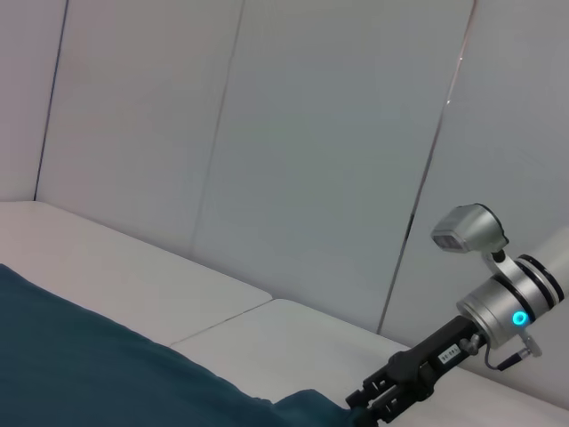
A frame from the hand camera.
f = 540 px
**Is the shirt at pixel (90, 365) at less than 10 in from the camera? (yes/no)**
No.

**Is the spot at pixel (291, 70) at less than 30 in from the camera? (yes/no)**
No.

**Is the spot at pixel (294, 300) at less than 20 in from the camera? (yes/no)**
No.

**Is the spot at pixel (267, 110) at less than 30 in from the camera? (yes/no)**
No.

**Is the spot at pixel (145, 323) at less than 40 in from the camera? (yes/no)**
Yes.

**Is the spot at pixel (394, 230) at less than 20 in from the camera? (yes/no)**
No.

